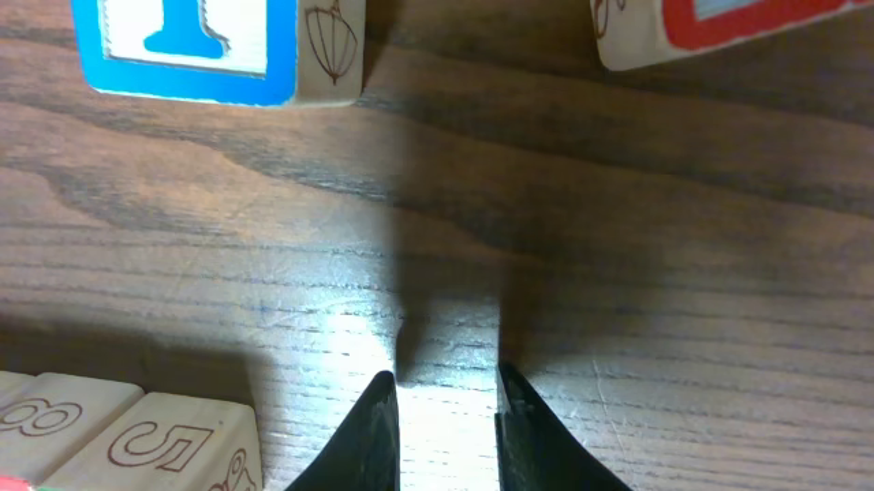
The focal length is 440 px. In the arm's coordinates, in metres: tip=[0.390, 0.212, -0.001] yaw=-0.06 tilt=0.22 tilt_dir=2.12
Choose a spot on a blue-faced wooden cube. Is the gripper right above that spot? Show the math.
Blue-faced wooden cube: pixel (226, 52)
Where the gripper would land: (436, 386)
Offset right in the image ~ -0.024 m
Offset up in the image ~ 0.067 m
Image right, in the arm's axes = (cos(yaw), sin(yaw)) = (cos(-0.06), sin(-0.06)) = (0.998, -0.060)
Image up, in the arm's axes = (-sin(yaw), cos(yaw)) = (0.060, 0.998)
Move = offset right * image right + offset up * image up = -0.024 * (0.998, -0.060) + 0.067 * (0.060, 0.998) = (-0.020, 0.068) m
New position = tip + move = (0.390, 0.212) + (-0.020, 0.068) = (0.370, 0.280) m
Distance to move = sqrt((-0.020)**2 + 0.068**2) = 0.071 m
Lined up (within 0.02 m)? 0.071 >= 0.02, so no
